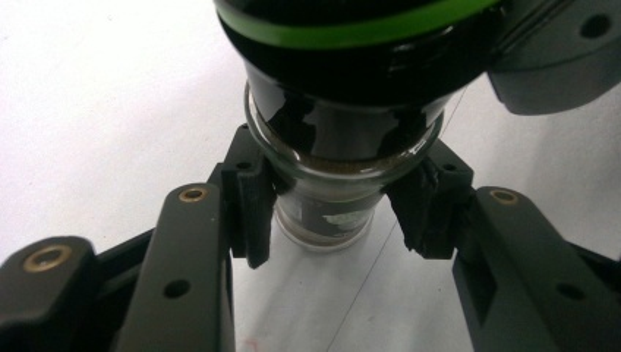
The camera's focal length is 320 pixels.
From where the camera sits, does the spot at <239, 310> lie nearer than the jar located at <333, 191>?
No.
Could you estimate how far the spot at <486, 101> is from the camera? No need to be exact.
Approximately 16 centimetres.
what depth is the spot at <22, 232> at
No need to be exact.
Approximately 13 centimetres.
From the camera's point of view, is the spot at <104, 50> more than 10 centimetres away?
Yes.
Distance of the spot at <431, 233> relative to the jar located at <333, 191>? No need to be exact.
Approximately 2 centimetres.
